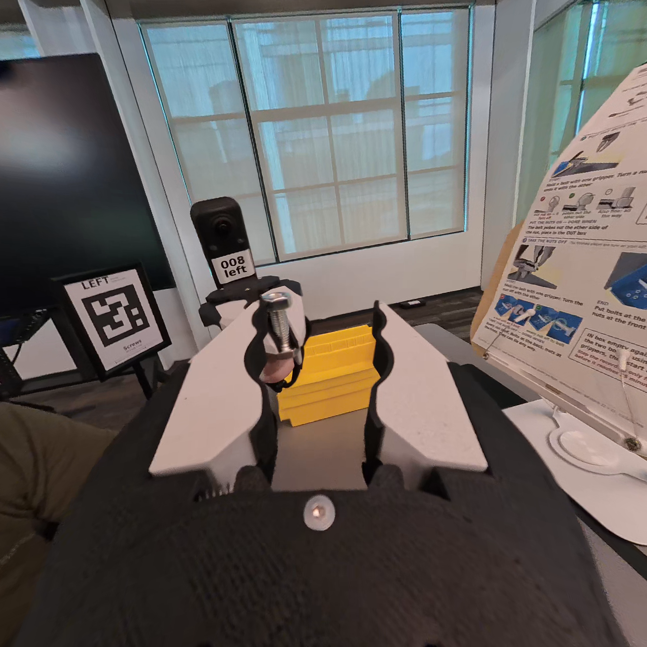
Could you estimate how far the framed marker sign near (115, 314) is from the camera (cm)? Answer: 82.7cm
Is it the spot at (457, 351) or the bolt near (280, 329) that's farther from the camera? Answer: The spot at (457, 351)
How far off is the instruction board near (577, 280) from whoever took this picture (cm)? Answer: 33.5cm
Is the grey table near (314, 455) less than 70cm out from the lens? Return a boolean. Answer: True
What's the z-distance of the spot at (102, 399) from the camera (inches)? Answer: 88.4in
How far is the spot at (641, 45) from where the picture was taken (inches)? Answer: 116.9in
